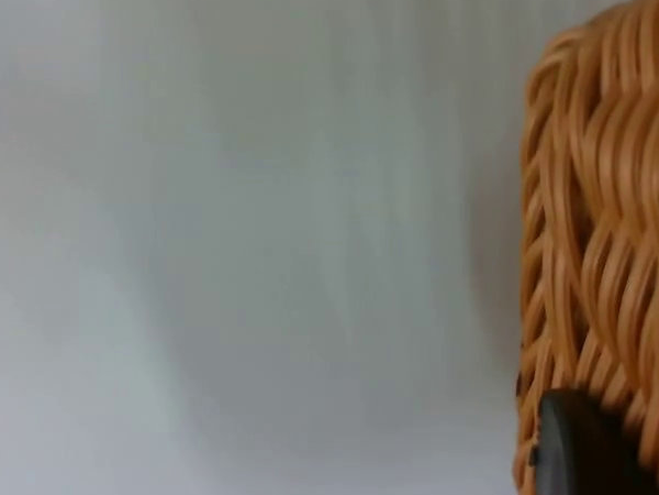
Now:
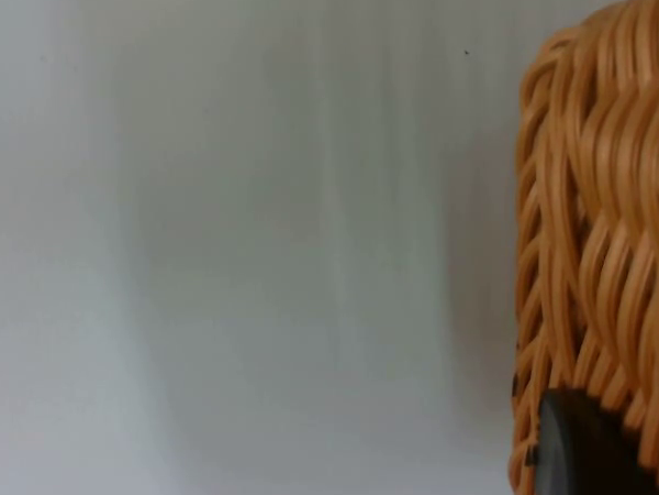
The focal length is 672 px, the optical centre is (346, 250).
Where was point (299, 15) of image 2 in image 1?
[143, 164]
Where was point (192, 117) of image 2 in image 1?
[53, 274]
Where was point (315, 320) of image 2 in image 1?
[215, 422]
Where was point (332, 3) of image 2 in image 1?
[175, 145]
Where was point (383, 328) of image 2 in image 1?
[289, 416]
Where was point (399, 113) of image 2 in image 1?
[268, 226]
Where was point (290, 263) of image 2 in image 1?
[179, 378]
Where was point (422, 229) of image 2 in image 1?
[314, 323]
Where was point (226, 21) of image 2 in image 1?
[69, 186]
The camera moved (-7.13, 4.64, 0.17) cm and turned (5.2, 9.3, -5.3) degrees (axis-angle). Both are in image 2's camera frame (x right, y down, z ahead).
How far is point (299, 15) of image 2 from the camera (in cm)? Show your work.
Match in image 1: (143, 164)
Lens distortion: small
Without the rotation = (143, 164) rotated by (-5.2, -9.3, 5.3) degrees = (26, 197)
Disparity in x = 26 - 299 = -273 px
Pixels from centre = 26 - 346 = -320 px
Depth = (focal length × move right - pixels from centre × move ahead) / disparity = (672 × (-7.13) - (-320) × 0.17) / (-273) = (-4791.36 - (-54.4)) / (-273) = -4736.96 / (-273) = 17.4 cm
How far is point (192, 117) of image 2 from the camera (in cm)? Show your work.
Match in image 1: (53, 274)
Lens distortion: small
Without the rotation = (53, 274) rotated by (-5.2, -9.3, 5.3) degrees = (-94, 305)
Disparity in x = -94 - 192 = -286 px
Pixels from centre = -94 - 346 = -440 px
Depth = (focal length × move right - pixels from centre × move ahead) / disparity = (672 × (-7.13) - (-440) × 0.17) / (-286) = (-4791.36 - (-74.8)) / (-286) = -4716.56 / (-286) = 16.5 cm
